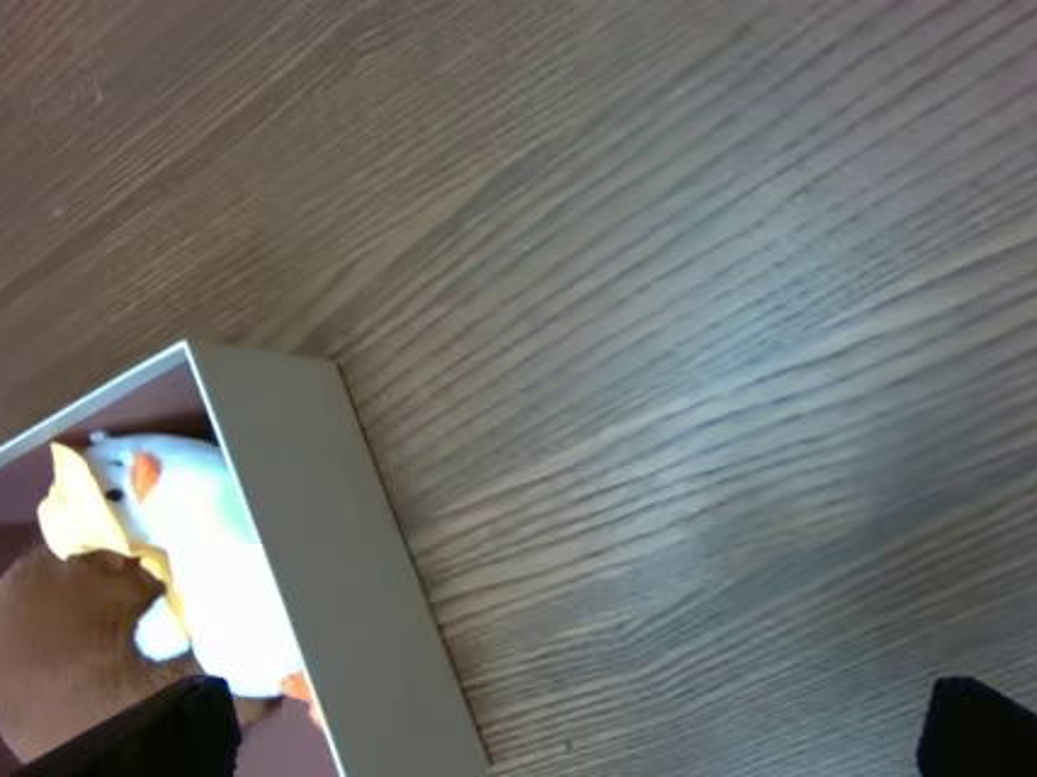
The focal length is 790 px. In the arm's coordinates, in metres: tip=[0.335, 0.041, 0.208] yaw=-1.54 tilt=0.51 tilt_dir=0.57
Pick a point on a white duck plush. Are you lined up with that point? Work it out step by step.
White duck plush: at (161, 472)
Spot straight below the gripper: (724, 527)
Gap right in the image ≈ -0.215 m
Gap up in the image ≈ 0.019 m
Image right, in the arm's axes = (cos(yaw), sin(yaw)) = (cos(-1.54), sin(-1.54)) = (0.031, -1.000)
Image up, in the arm's axes = (-sin(yaw), cos(yaw)) = (1.000, 0.031)
Move = gap right × image right + gap up × image up = -0.215 × (0.031, -1.000) + 0.019 × (1.000, 0.031) = (0.012, 0.216) m
New position = tip + move = (0.335, 0.041) + (0.012, 0.216) = (0.347, 0.257) m
Length of the move = √(0.012² + 0.216²) = 0.216 m
Lined up (within 0.02 m)? 0.216 ≥ 0.02, so no
